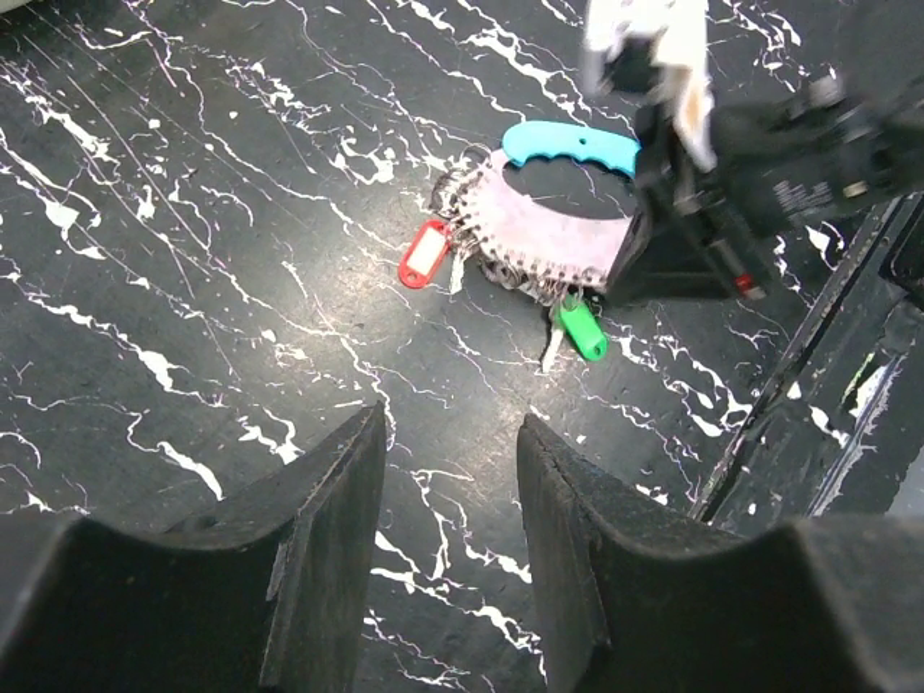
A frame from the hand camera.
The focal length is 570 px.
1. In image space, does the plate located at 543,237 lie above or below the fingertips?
The plate located at 543,237 appears above the fingertips in the photo.
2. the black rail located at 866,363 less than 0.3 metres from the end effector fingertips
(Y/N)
N
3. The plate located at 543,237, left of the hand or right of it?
In the photo, the plate located at 543,237 is found to the right of the gripper.
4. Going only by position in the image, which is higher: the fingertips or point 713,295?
Point 713,295 is higher in the image.
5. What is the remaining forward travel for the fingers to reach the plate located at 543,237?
Along the gripper's pointing direction, the plate located at 543,237 lies ahead of the fingertips by 217 millimetres.
